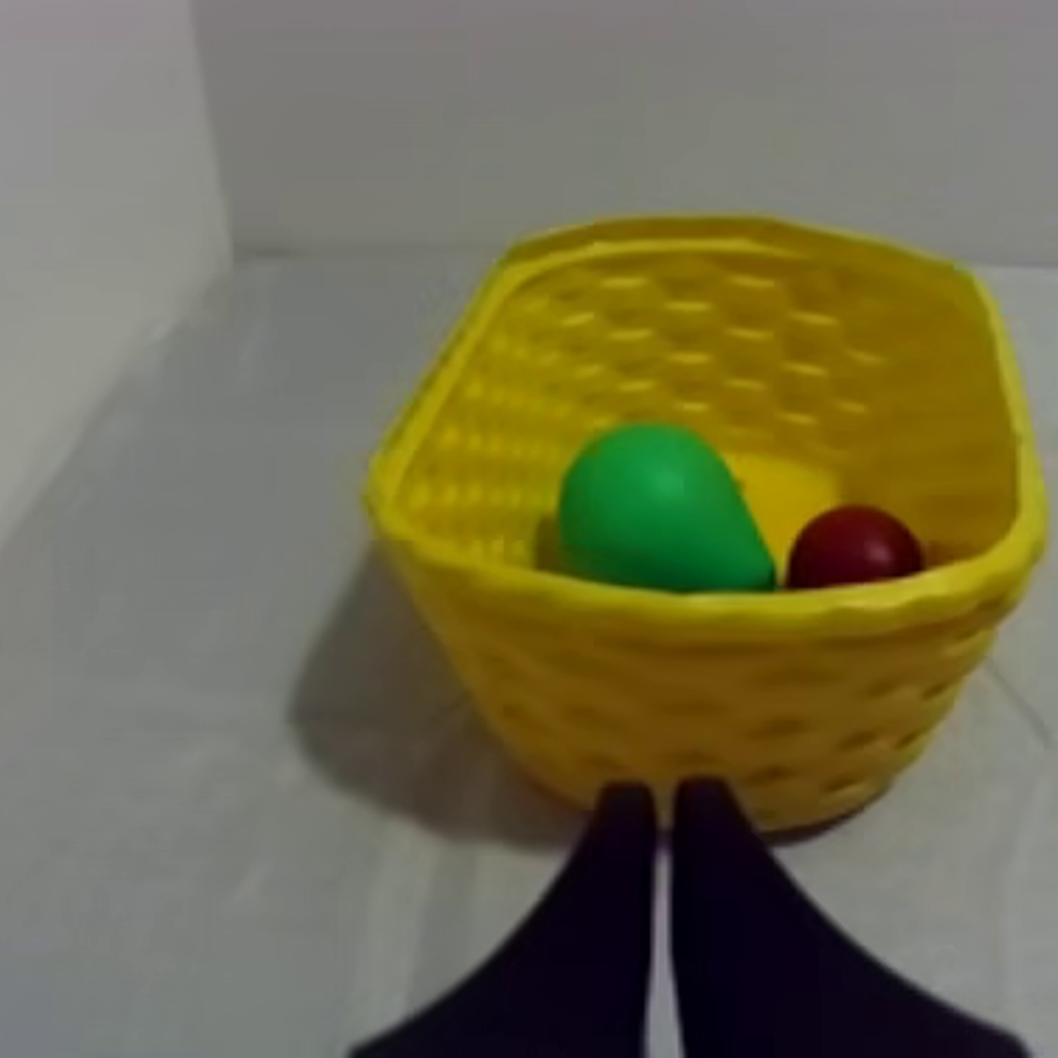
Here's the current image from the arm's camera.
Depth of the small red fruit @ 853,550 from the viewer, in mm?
~334 millimetres.
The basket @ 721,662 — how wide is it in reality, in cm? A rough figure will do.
~18 centimetres.
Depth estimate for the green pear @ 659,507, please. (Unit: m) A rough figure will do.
~0.33 metres.
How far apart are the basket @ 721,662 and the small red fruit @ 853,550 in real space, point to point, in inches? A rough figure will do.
~4 inches.
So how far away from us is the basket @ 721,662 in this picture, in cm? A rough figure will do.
~25 centimetres.
